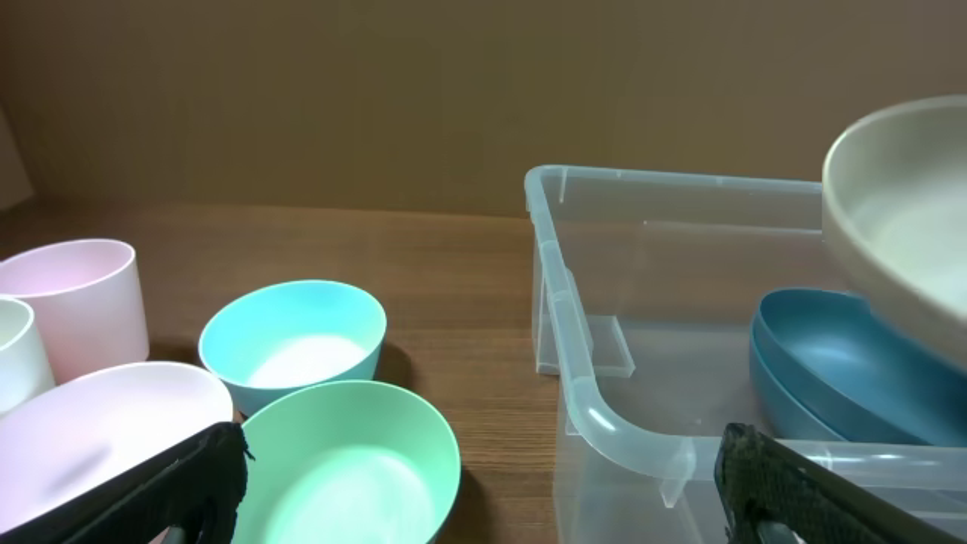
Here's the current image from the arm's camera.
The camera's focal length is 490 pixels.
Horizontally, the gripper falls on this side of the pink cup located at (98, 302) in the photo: right
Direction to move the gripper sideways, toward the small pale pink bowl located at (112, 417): left.
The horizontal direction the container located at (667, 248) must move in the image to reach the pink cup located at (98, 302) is left.
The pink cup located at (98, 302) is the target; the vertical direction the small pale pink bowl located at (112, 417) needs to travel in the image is up.
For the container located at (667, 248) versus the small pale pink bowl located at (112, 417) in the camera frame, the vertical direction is up.
